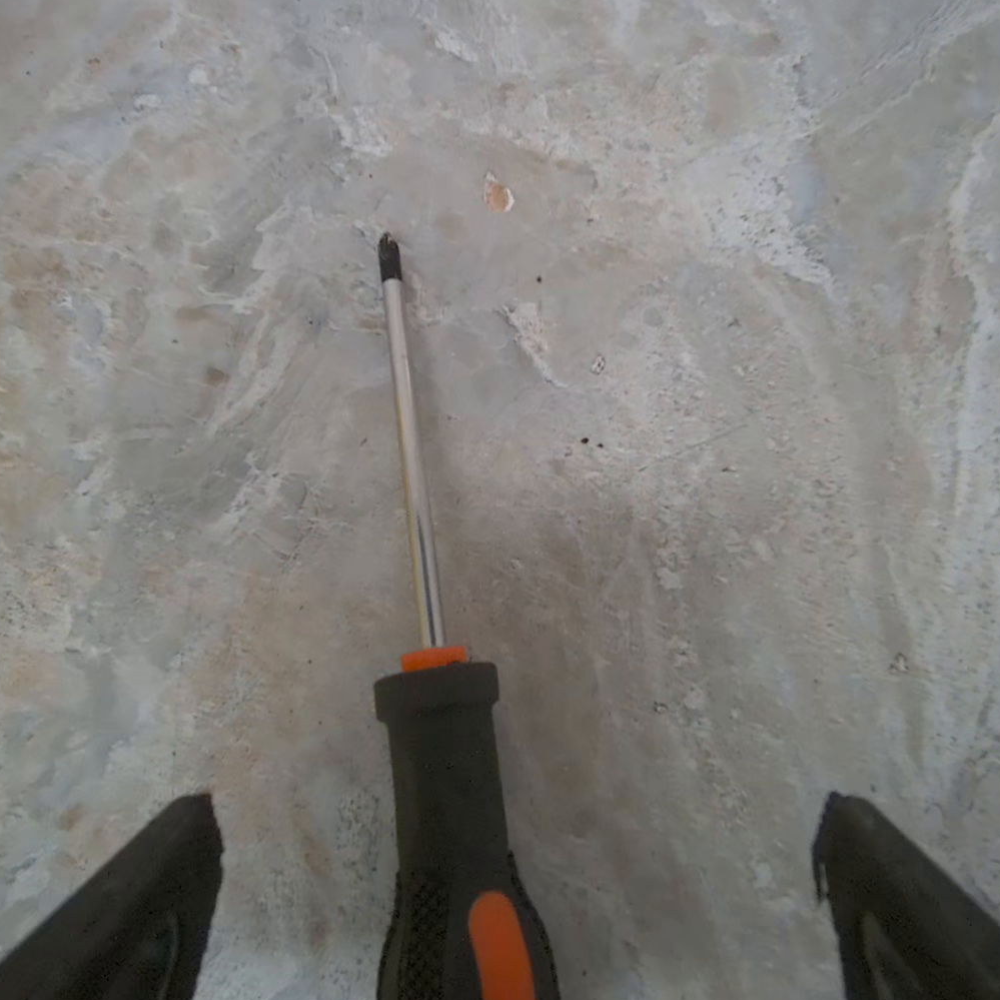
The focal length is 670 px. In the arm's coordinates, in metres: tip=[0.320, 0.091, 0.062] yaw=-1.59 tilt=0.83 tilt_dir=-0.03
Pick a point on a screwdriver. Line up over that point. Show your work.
Screwdriver: at (465, 949)
Where the gripper would land: (509, 798)
Offset right in the picture ≈ -0.007 m
Offset up in the picture ≈ -0.019 m
Picture right, in the arm's axes = (cos(yaw), sin(yaw)) = (cos(-1.59), sin(-1.59)) = (-0.019, -1.000)
Picture up, in the arm's axes = (-sin(yaw), cos(yaw)) = (1.000, -0.019)
Move = offset right * picture right + offset up * picture up = -0.007 * (-0.019, -1.000) + (-0.019) * (1.000, -0.019) = (-0.019, 0.007) m
Goal = tip + move = (0.320, 0.091) + (-0.019, 0.007) = (0.301, 0.098) m
Distance to move = sqrt((-0.019)^2 + 0.007^2) = 0.02025 m
Lined up before the move (within 0.02 m)? 0.02025 >= 0.02, so no
